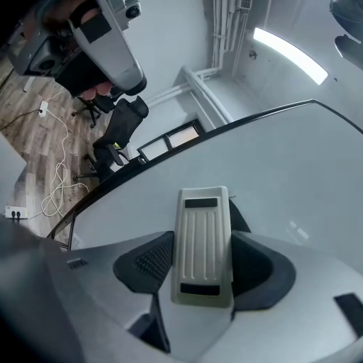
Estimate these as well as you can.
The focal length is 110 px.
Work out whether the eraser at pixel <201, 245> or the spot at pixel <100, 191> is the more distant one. The spot at pixel <100, 191> is the farther one.
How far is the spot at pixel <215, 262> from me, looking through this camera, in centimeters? It's 7.4 cm away.
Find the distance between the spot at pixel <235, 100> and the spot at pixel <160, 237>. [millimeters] I'd say 2618 mm.
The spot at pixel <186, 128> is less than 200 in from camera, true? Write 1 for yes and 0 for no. 1
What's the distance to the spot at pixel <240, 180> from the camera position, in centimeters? 12.6 cm.
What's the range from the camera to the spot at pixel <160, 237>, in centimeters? 8.1 cm or so.
